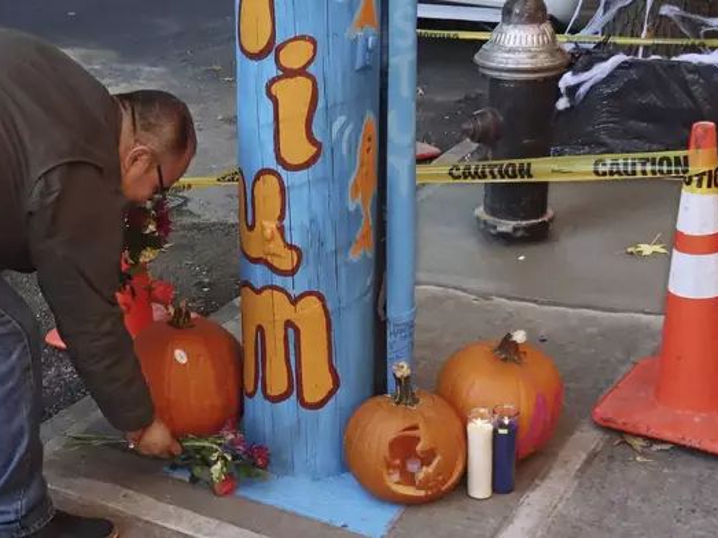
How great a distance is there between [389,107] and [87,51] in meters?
7.61

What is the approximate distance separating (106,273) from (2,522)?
792 mm

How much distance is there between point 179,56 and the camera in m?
9.76

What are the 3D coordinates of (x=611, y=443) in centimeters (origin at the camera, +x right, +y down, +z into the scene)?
(82, 57, 340)

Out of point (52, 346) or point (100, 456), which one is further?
point (52, 346)

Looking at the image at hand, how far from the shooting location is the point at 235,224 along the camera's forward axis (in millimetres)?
5624

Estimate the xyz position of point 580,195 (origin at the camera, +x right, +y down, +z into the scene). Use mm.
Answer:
(1223, -406, 5807)

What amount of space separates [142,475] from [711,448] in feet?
5.80

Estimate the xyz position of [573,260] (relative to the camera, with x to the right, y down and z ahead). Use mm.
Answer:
(1007, -42, 4933)

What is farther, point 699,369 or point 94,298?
point 699,369

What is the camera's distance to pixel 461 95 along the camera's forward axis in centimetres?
836

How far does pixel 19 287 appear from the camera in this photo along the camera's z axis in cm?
488

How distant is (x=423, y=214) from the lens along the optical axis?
559cm

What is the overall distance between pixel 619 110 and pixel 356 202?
3.60 meters

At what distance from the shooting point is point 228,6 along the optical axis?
1246 centimetres

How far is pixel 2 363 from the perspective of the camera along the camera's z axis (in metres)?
2.72

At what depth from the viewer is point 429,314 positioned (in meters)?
4.38

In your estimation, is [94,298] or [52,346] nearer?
[94,298]

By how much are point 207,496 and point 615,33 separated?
4.82 metres

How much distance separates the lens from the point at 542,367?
3.23 metres

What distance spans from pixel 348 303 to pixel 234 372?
0.48 meters

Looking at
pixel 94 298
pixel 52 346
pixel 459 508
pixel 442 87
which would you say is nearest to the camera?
pixel 94 298

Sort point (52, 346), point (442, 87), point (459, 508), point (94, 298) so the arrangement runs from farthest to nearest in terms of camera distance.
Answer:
point (442, 87) > point (52, 346) > point (459, 508) > point (94, 298)
